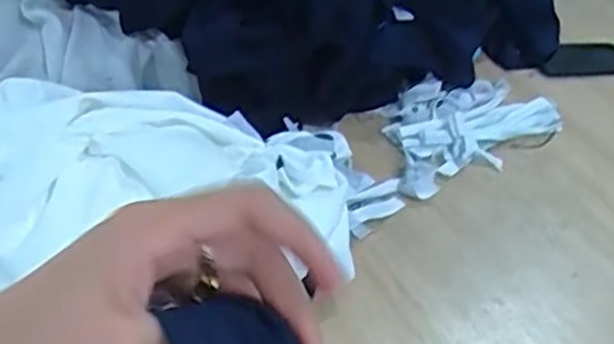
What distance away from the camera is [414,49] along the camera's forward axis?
0.925 meters

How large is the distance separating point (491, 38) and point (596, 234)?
34.7cm

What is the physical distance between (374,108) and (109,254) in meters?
0.723

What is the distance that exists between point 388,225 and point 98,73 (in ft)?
1.336

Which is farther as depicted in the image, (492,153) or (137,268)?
(492,153)

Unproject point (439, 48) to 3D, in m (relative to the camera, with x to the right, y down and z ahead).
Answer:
(0.171, -0.160, 0.944)

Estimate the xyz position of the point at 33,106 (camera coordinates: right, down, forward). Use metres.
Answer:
(-0.253, -0.061, 0.665)

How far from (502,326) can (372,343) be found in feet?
0.445

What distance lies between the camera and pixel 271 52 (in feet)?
2.669

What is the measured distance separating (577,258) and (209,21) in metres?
0.476

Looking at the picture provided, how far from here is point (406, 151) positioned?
34.93 inches

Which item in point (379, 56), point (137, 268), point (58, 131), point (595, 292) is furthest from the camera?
point (379, 56)

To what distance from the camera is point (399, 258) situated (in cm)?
77.2

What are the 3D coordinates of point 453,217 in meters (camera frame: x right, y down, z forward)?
(0.165, 0.051, 0.825)

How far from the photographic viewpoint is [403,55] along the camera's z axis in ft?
3.005

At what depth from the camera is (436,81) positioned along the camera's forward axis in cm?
96.9

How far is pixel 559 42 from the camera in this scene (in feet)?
3.592

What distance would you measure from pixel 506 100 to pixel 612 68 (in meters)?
0.210

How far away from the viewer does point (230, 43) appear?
791 millimetres

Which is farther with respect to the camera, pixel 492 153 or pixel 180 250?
pixel 492 153

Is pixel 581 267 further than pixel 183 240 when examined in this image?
Yes

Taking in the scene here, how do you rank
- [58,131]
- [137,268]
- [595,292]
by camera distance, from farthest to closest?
[595,292] → [58,131] → [137,268]

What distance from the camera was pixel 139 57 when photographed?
90.9cm
